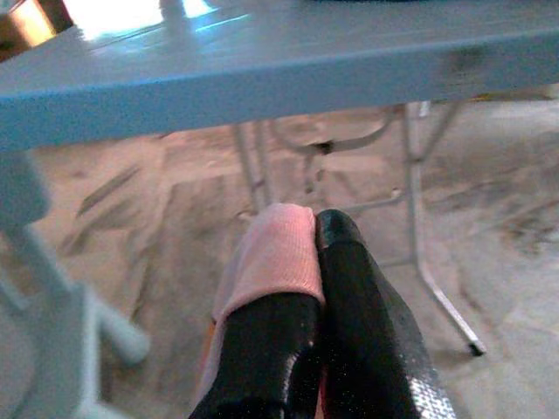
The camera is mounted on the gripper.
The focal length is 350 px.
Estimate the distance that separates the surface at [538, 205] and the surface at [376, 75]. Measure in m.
1.125 m
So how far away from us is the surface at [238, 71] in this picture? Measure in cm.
23.2 cm
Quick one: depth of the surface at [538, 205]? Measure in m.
1.085 m
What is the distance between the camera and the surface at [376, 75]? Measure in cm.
24.3 cm
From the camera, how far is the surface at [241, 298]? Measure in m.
0.062 m
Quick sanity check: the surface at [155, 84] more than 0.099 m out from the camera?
yes
